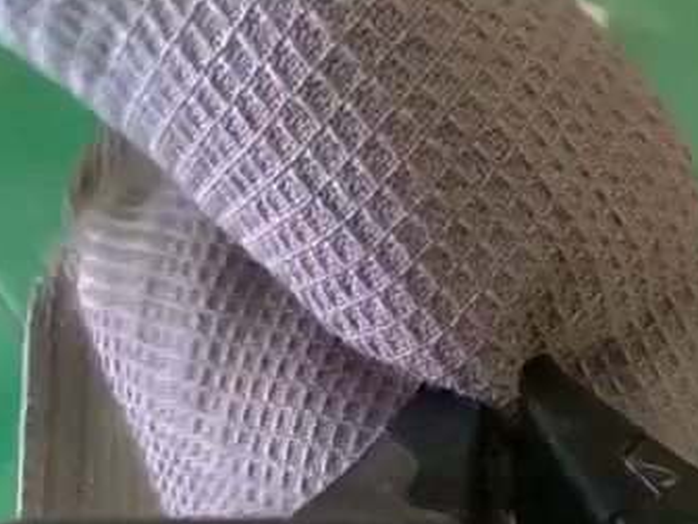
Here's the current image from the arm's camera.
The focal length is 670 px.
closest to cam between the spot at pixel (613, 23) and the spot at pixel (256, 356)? the spot at pixel (256, 356)
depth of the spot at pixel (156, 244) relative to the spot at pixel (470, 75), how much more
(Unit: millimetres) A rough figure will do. 25mm
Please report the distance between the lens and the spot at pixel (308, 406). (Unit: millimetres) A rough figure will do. 105mm
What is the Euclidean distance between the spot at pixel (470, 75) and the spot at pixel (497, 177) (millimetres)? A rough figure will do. 14mm
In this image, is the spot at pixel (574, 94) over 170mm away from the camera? no
